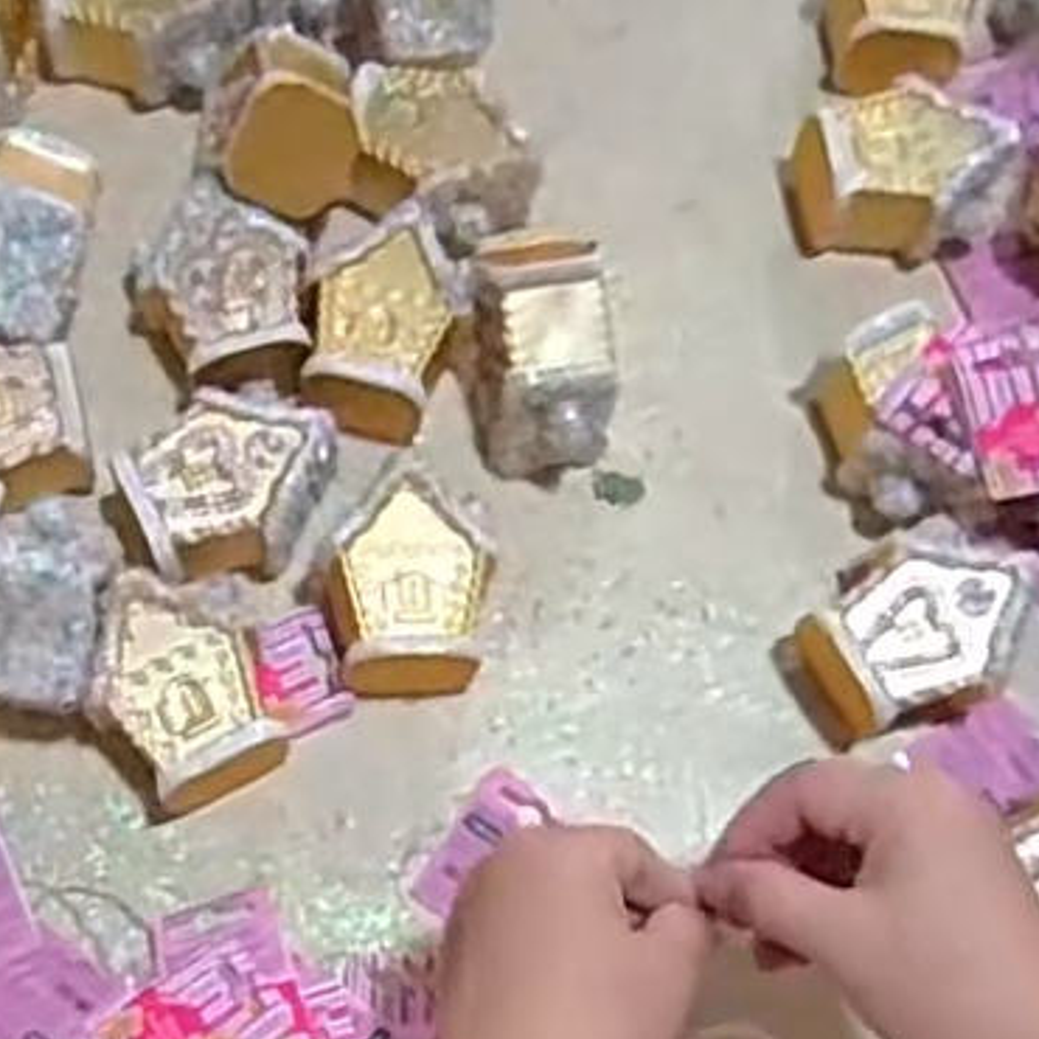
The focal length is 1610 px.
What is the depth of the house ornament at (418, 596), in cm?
60.8
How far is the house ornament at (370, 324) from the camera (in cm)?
64.2
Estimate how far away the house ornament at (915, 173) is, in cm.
68.3
